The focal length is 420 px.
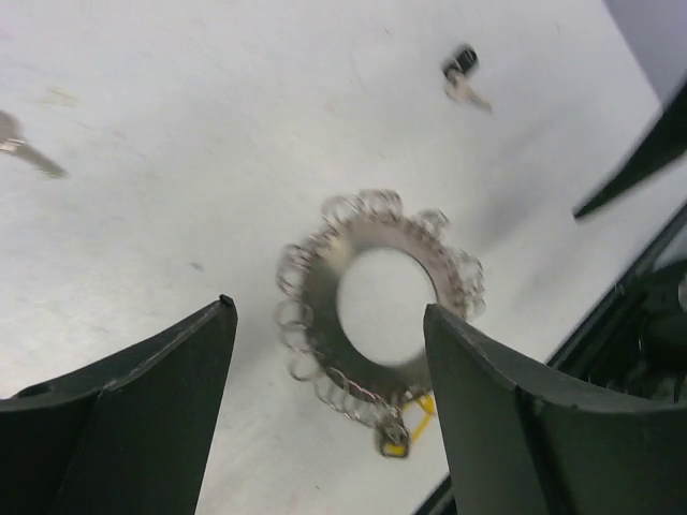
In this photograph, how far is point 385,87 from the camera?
34.7 centimetres

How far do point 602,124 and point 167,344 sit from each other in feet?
1.68

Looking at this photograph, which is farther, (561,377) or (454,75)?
(454,75)

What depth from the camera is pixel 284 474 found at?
261 mm

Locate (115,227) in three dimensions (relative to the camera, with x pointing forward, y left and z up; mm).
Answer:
(248, 134, 20)

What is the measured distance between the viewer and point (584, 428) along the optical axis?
0.161 ft

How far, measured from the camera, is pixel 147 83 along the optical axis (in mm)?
271

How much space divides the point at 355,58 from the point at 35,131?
23.1 centimetres

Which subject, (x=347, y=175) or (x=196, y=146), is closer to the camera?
(x=196, y=146)

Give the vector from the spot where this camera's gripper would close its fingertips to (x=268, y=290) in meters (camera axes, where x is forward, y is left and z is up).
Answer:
(0.129, 0.043, -0.001)

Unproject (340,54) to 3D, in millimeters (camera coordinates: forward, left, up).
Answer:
(336, 0, 166)

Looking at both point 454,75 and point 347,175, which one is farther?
point 454,75

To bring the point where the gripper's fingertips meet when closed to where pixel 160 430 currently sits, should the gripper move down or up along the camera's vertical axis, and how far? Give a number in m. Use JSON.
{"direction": "down", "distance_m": 0.019}

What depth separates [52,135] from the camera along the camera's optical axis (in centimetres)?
24.3

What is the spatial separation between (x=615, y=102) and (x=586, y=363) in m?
0.30

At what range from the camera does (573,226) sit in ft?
1.34

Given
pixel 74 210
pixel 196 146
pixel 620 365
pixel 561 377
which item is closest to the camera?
pixel 561 377

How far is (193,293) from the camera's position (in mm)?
259

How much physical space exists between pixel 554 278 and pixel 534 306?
39mm

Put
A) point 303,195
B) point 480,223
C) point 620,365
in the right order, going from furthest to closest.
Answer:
point 620,365 → point 480,223 → point 303,195

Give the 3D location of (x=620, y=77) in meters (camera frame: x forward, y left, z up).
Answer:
(0.488, -0.327, 0.216)

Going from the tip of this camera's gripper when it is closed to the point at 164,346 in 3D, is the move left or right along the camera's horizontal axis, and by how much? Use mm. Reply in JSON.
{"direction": "left", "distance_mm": 37}

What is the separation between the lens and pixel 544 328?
1.209 ft

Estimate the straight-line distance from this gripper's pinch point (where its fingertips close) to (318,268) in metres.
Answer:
0.15

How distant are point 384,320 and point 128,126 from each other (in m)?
0.21

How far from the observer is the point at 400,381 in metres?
0.30

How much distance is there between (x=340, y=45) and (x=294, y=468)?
31.4 cm
